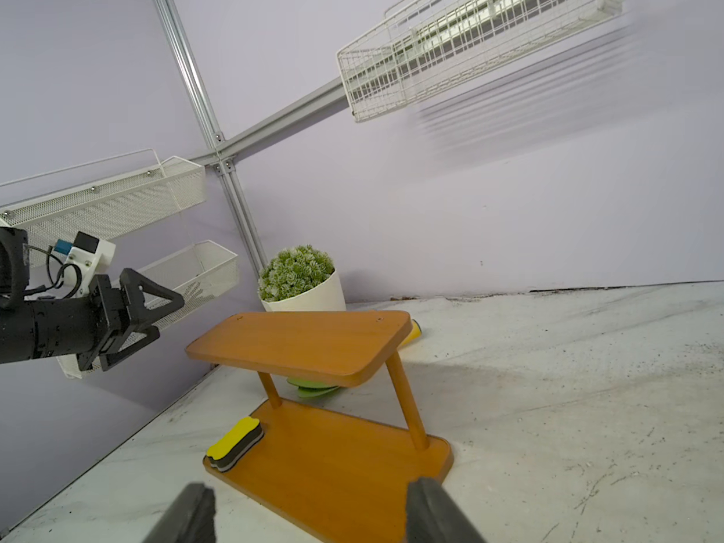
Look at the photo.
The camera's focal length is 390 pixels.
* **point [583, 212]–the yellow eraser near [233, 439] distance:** 54 cm
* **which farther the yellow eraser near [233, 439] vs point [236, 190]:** Point [236, 190]
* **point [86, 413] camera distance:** 64 cm
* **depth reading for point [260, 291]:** 65 cm
